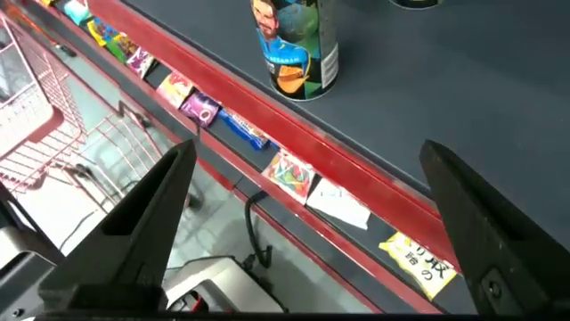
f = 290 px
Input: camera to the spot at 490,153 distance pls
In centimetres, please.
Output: Approximately 23.2 centimeters
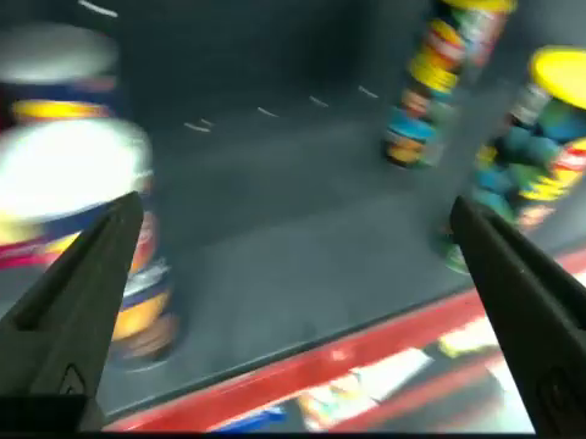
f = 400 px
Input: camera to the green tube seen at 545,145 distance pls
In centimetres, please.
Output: Approximately 31.5 centimeters
